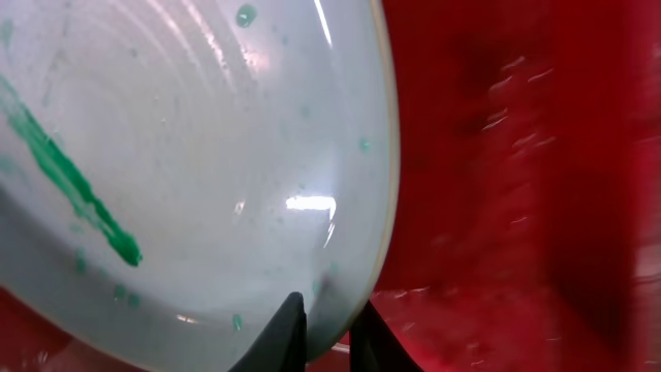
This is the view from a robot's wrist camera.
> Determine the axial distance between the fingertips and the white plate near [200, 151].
1.7 centimetres
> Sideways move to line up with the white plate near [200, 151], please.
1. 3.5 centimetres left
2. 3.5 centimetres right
1.
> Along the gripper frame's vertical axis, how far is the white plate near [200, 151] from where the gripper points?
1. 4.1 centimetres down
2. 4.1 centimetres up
2.
